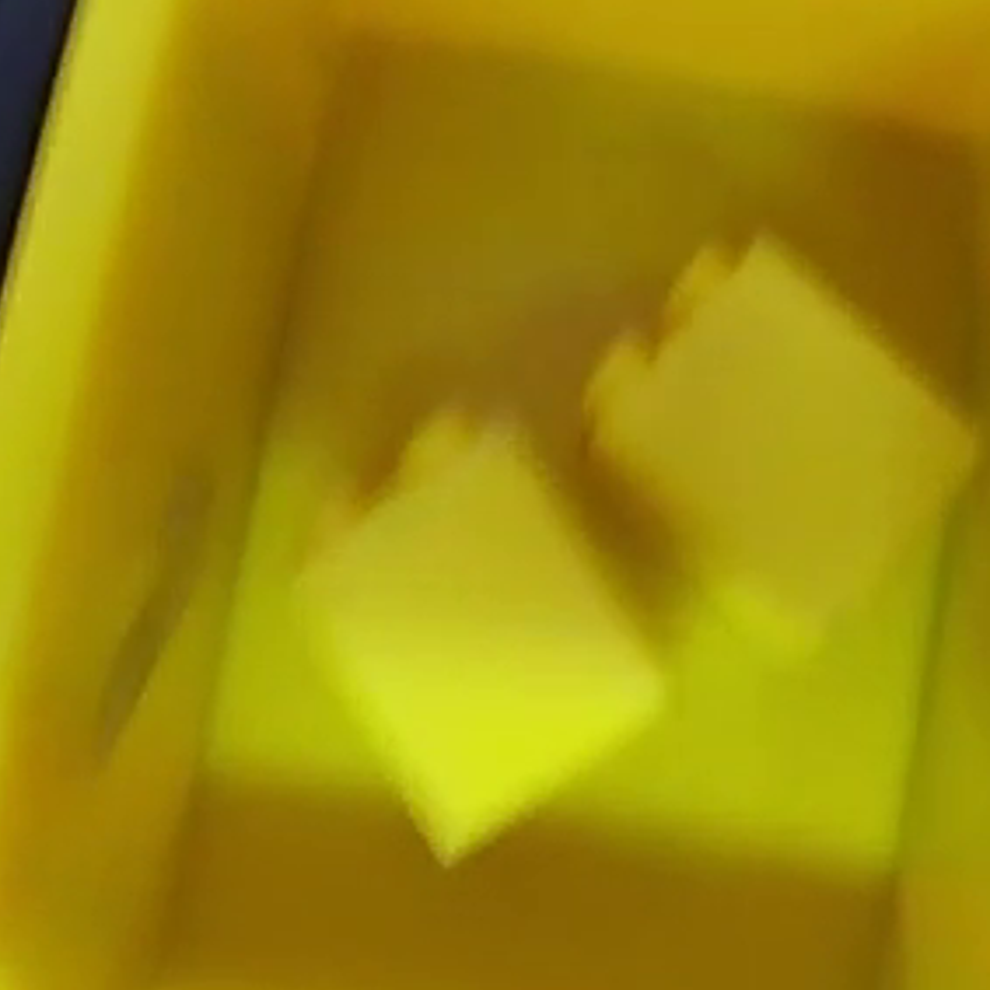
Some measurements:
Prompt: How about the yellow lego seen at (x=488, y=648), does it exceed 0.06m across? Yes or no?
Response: No.

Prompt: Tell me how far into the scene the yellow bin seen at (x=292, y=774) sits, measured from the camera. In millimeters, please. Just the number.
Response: 201

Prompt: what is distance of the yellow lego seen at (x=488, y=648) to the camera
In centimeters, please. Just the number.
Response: 15.6

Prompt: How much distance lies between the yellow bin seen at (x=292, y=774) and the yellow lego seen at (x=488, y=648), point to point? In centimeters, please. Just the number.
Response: 5.5

